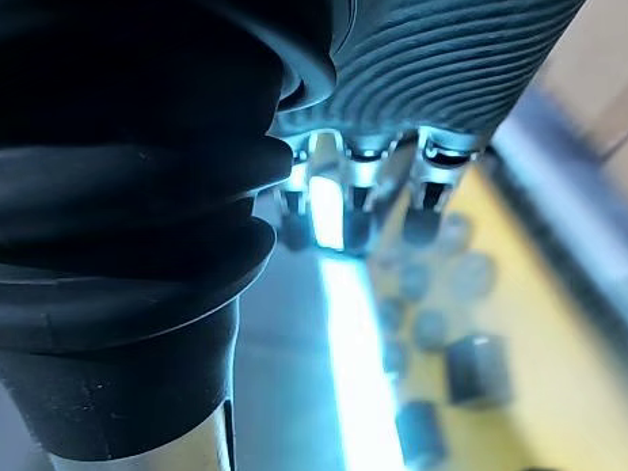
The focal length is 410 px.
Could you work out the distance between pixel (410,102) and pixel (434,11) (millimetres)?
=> 23 millimetres
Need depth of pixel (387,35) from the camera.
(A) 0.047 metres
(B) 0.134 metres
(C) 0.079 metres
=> C
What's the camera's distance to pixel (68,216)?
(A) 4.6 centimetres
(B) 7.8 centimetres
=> A
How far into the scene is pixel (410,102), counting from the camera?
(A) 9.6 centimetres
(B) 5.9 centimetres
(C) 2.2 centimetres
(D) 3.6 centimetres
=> A
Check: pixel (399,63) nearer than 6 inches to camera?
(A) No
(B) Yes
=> B
